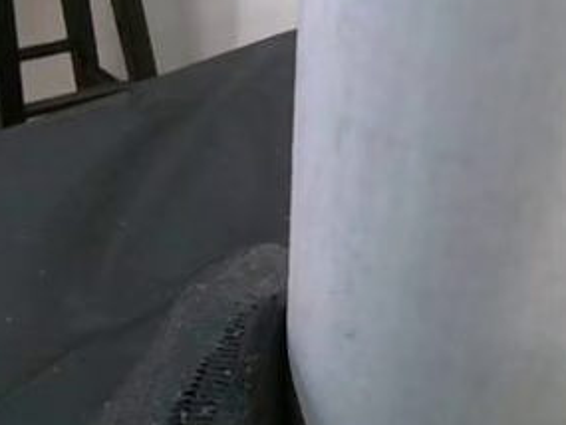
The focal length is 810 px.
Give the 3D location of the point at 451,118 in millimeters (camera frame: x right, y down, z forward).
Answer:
(12, -6, 54)

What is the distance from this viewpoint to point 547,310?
58 millimetres

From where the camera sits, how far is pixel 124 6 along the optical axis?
3.344ft

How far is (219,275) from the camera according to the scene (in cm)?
8.3

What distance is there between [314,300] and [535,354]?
0.059ft

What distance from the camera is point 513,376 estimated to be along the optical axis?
6.1cm

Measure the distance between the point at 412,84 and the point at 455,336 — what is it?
1.9 cm

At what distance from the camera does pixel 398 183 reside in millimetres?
57

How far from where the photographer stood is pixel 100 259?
356 millimetres

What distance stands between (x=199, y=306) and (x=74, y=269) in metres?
0.285

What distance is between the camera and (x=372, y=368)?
2.51 inches

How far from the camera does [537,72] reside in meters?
0.052

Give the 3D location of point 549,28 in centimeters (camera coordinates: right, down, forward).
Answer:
(1.7, -1.2, 5.1)

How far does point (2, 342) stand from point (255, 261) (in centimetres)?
25.4

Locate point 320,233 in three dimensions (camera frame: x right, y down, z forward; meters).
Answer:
(0.003, 0.002, 0.064)

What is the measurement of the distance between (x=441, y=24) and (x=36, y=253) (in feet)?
1.080

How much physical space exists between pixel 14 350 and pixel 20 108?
0.741 m

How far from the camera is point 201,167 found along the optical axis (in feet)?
1.373
